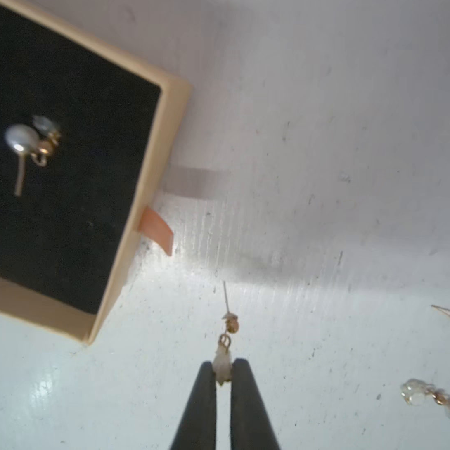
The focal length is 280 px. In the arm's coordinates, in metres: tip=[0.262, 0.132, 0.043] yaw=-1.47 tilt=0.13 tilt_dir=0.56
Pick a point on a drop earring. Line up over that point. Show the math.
Drop earring: at (224, 335)
Where the gripper would land: (211, 308)
Error right in the picture ≈ 0.006 m
Error up in the picture ≈ -0.011 m
Picture right, in the arm's axes = (cos(yaw), sin(yaw)) = (cos(-1.47), sin(-1.47)) = (0.101, -0.995)
Picture up, in the arm's axes = (-sin(yaw), cos(yaw)) = (0.995, 0.101)
Move = error right · picture right + error up · picture up = 0.006 · (0.101, -0.995) + (-0.011) · (0.995, 0.101) = (-0.010, -0.007) m
New position = tip + move = (0.262, 0.132) + (-0.010, -0.007) = (0.252, 0.125) m
Length of the move = √((-0.010)² + (-0.007)²) = 0.012 m
Lined up already (within 0.02 m)? 0.012 < 0.02, so yes
